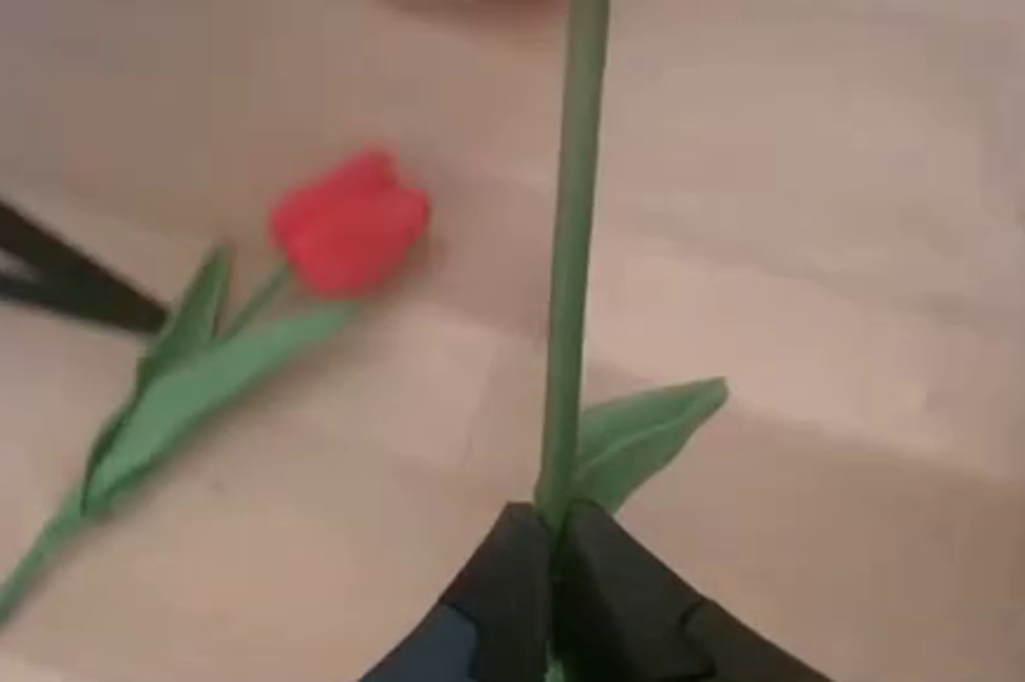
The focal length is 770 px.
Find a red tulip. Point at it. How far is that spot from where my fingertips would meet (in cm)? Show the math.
Where the fingertips would meet: pixel (545, 548), depth ≈ 10.9 cm
Red tulip: pixel (351, 217), depth ≈ 21.7 cm
Ahead = object depth - fingertip depth = 21.7 - 10.9 = 10.8 cm
Right of the fingertips ≈ -4.5 cm
Down from the fingertips ≈ -7.5 cm
Distance = sqrt(ahead^2 + right^2 + down^2) = sqrt(10.8^2 + (-4.5)^2 + (-7.5)^2) = 13.9 cm
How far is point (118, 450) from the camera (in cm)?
23.5
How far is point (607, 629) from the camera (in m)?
0.073
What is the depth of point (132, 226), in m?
0.252
